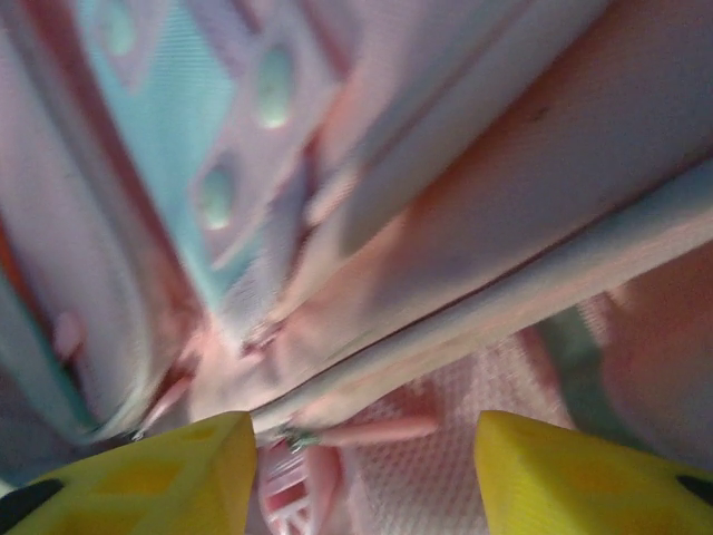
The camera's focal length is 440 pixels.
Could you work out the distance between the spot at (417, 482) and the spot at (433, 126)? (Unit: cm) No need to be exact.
About 9 cm, straight-line.

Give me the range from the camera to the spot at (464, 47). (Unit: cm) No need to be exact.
Looks like 6 cm.

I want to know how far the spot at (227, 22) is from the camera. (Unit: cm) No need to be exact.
Its depth is about 9 cm.

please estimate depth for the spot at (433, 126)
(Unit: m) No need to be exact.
That's 0.07 m.

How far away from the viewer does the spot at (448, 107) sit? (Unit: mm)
The spot at (448, 107) sits about 65 mm away.

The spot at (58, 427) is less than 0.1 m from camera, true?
no

